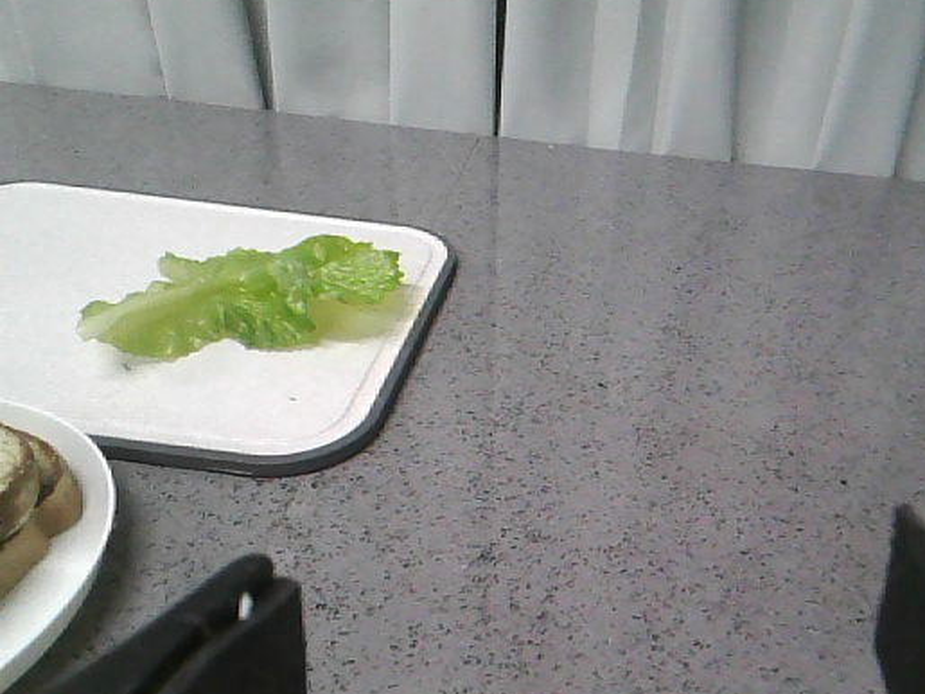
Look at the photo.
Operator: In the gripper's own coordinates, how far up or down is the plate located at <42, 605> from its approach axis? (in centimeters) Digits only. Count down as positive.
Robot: 10.9
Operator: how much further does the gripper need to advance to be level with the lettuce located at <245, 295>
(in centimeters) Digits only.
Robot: 34.4
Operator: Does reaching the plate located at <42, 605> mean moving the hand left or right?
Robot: left
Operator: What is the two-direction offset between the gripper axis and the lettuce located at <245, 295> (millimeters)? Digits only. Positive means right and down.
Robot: (-173, 55)
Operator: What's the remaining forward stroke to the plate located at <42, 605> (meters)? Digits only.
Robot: 0.155
